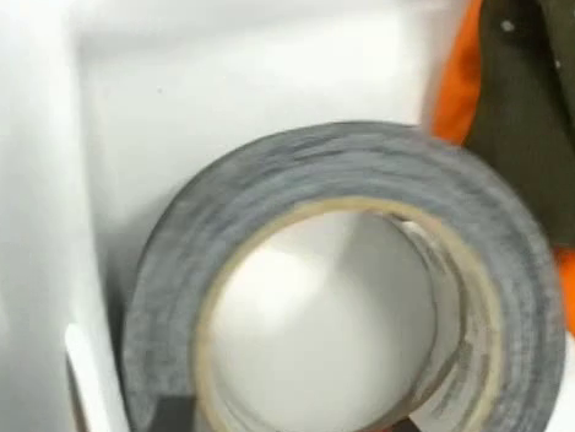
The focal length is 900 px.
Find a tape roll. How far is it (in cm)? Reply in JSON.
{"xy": [531, 333], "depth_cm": 23.7}
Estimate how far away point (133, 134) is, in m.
0.259
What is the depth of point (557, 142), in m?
0.246
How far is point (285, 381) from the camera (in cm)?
27.4
